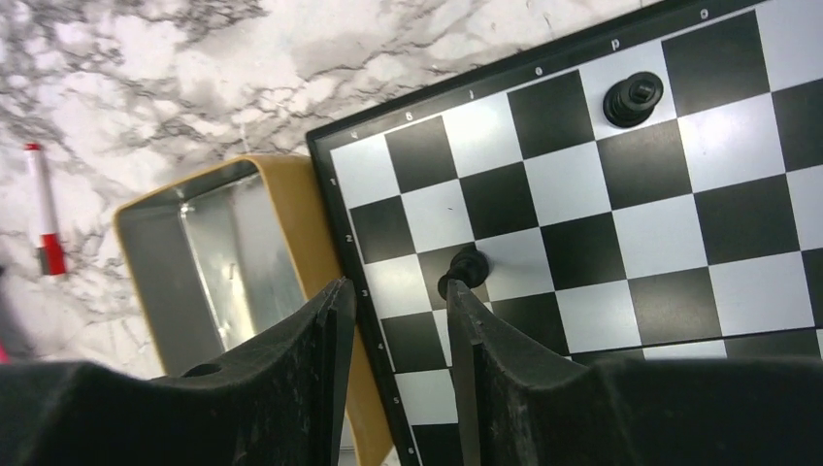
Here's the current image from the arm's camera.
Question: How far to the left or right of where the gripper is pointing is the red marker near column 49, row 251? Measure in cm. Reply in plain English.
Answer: With respect to the gripper tips, the lateral displacement of the red marker near column 49, row 251 is 28.8 centimeters left.

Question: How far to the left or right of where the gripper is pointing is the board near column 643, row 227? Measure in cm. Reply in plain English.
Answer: With respect to the gripper tips, the lateral displacement of the board near column 643, row 227 is 10.5 centimeters right.

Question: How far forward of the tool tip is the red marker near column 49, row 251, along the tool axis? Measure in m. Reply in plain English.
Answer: The fingertips would draw level with the red marker near column 49, row 251 after a forward move of 0.125 meters.

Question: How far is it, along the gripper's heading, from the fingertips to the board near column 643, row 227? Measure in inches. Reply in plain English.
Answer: Looking down the gripper's axis, the fingertips are behind the board near column 643, row 227 by 1.5 inches.

